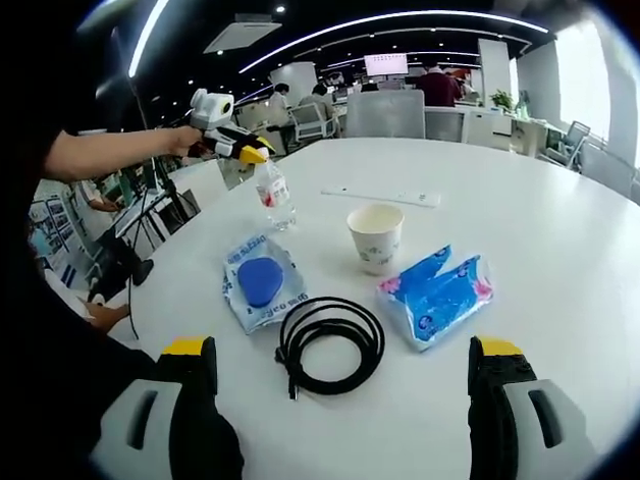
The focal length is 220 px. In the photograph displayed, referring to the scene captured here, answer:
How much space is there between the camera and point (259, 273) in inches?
14.17

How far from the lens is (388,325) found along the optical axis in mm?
244

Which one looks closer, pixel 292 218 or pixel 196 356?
pixel 196 356

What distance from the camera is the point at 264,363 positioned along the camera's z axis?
242 millimetres

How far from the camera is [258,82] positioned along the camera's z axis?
16.085 ft

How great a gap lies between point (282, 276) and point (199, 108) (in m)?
0.335

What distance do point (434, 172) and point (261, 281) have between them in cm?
54.7

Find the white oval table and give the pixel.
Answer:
[564, 251]

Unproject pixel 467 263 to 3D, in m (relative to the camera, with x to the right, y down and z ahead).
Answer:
(0.191, 0.030, 0.234)

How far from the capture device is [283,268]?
359 millimetres

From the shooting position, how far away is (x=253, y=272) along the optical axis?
36.5 centimetres

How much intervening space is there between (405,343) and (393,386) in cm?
5.5

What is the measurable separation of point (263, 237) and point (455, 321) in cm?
37.0

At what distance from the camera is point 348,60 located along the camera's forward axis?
14.538ft

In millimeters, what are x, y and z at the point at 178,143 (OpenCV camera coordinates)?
(-274, -185, 318)

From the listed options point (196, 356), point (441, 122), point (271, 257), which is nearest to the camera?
point (196, 356)

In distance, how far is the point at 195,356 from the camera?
0.078m

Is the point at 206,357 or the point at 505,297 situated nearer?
the point at 206,357
